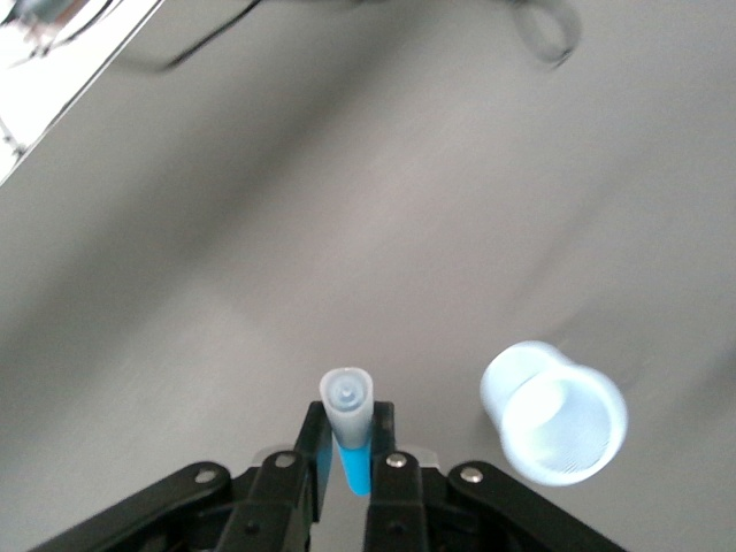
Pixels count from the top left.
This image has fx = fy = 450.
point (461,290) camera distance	0.427 metres.
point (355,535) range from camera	0.442 metres.
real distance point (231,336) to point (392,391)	0.166 metres.
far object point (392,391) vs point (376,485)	Point (392,391).
